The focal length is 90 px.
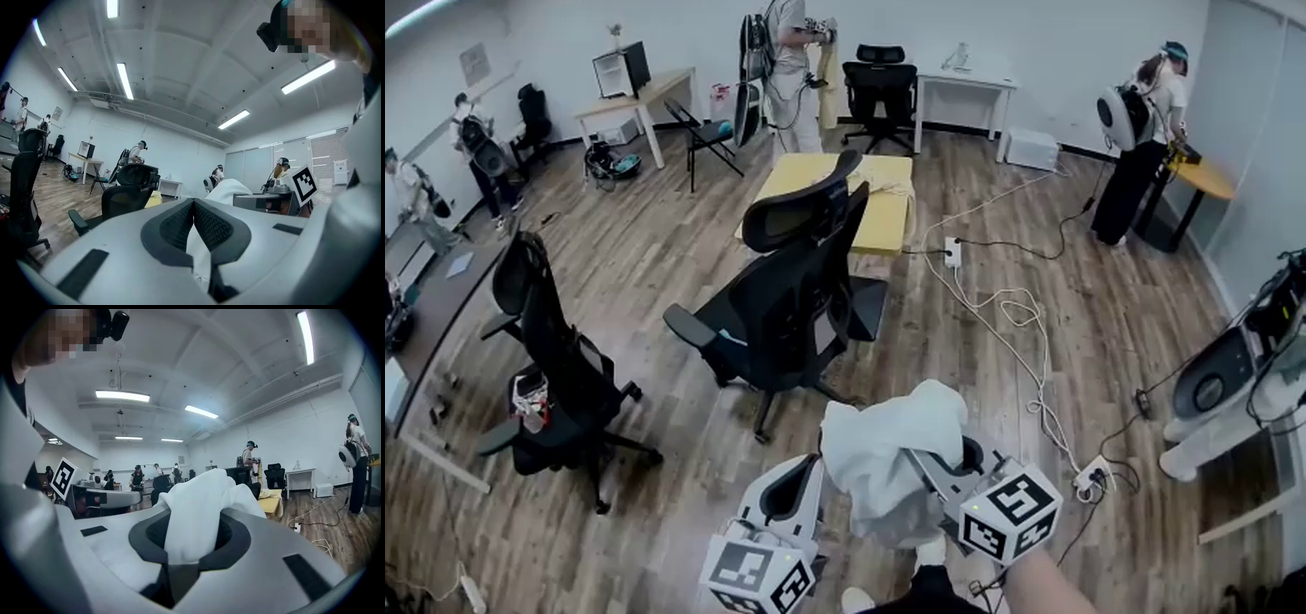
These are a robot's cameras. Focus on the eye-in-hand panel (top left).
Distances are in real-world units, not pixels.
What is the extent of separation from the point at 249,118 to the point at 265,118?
2.266 ft

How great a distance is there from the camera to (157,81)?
2561mm

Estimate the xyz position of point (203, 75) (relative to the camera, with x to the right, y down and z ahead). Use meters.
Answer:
(0.345, -2.252, 2.117)

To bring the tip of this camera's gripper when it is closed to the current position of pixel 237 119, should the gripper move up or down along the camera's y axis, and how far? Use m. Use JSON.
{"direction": "up", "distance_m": 1.078}

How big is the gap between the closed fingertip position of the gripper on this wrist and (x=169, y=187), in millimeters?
3807

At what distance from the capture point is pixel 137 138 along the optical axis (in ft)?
11.066

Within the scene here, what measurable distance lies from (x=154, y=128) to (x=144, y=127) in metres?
0.466

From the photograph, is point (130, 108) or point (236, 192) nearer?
point (236, 192)

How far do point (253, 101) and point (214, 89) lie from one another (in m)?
1.407

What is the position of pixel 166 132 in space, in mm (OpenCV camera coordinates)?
(-1104, -936, 3844)

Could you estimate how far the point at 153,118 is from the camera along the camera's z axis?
10.246 feet

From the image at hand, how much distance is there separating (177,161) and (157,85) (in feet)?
10.188

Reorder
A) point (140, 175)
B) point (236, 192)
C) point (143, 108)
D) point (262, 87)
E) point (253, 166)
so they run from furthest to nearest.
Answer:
point (143, 108), point (253, 166), point (262, 87), point (140, 175), point (236, 192)

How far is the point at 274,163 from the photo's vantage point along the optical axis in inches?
85.07

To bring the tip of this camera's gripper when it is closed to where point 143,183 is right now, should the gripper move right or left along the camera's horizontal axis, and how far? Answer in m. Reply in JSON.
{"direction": "left", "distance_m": 0.365}

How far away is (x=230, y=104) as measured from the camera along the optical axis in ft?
10.032

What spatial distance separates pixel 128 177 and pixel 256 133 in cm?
403.0

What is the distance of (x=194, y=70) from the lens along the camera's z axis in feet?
6.898

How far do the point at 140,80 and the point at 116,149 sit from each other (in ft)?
9.066

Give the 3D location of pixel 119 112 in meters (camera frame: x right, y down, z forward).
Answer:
(-3.194, -1.829, 3.205)

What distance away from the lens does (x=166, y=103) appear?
371.1 centimetres

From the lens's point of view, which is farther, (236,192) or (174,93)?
(174,93)

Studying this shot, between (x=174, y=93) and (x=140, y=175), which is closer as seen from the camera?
(x=140, y=175)

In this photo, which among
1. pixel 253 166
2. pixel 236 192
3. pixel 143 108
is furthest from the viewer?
pixel 143 108

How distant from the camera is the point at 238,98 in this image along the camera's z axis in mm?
2664

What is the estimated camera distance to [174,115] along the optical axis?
12.848ft

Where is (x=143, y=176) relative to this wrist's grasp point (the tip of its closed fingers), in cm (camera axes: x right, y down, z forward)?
(-36.6, 12.2, 50.2)
